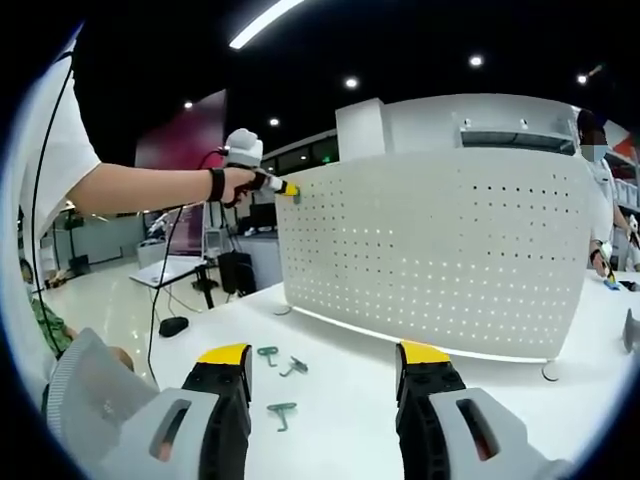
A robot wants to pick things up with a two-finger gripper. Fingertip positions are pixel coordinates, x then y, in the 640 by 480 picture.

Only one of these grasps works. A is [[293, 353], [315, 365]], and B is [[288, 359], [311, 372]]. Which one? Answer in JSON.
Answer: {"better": "B", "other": "misses"}

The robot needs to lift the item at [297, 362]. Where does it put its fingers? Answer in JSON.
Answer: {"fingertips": [[284, 356], [315, 375]]}

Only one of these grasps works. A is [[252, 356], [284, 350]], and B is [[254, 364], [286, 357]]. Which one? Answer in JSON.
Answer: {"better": "A", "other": "misses"}

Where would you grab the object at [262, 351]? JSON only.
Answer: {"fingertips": [[254, 355], [282, 351]]}

